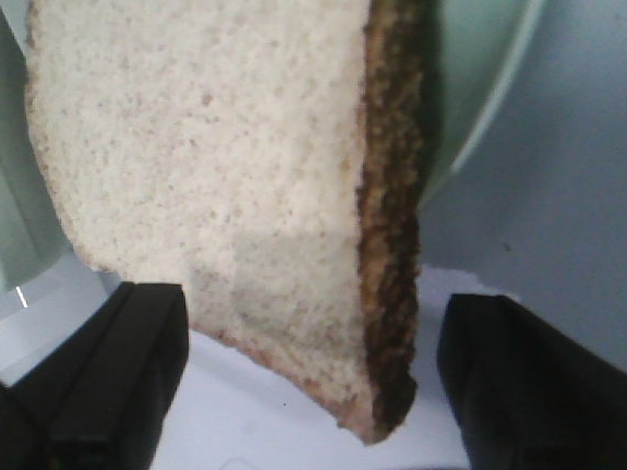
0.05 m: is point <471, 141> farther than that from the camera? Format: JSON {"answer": true}
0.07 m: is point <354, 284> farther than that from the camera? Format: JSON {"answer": true}
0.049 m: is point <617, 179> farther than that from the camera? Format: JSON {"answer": true}
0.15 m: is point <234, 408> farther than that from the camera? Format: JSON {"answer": true}
